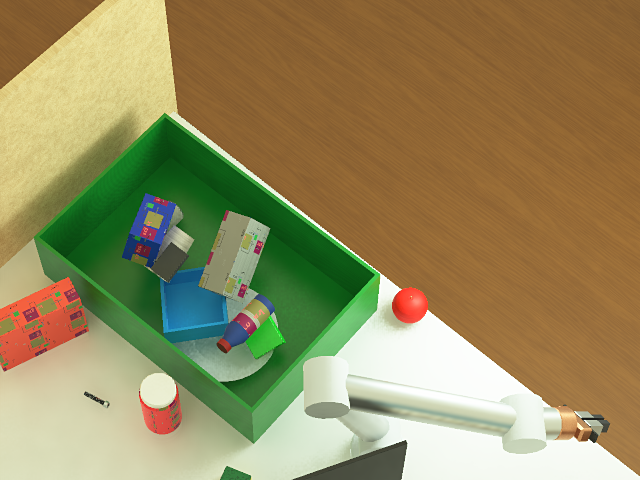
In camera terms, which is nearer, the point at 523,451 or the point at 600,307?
the point at 523,451

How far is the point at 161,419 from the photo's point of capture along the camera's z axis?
3.290 metres

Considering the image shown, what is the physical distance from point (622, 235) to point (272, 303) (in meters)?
1.214

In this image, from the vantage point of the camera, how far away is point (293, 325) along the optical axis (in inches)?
137.20

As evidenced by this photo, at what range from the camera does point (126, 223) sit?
3.595 meters

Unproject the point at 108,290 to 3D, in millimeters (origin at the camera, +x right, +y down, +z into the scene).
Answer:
(-454, 108, 3518)

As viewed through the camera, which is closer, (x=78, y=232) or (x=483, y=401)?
(x=483, y=401)

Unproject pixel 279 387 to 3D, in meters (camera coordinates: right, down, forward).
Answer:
(-0.081, 0.293, 3.259)

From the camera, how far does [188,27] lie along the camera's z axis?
4603 millimetres

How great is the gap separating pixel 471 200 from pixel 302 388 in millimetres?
1125

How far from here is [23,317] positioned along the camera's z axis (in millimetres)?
3316

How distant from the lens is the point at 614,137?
445.3cm

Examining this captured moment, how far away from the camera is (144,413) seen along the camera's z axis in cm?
330.1

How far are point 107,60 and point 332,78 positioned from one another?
1278 mm

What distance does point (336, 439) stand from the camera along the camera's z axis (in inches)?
132.64

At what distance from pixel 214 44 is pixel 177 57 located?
11.1cm
